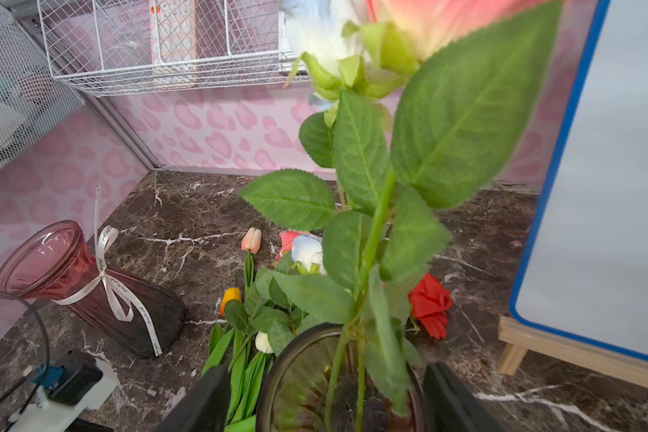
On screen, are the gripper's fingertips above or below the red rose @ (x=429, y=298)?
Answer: Below
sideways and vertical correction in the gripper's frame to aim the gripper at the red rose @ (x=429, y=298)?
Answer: Right 13.4 centimeters; down 15.2 centimeters
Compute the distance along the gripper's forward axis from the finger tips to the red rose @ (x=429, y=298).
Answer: Roughly 21.6 centimeters
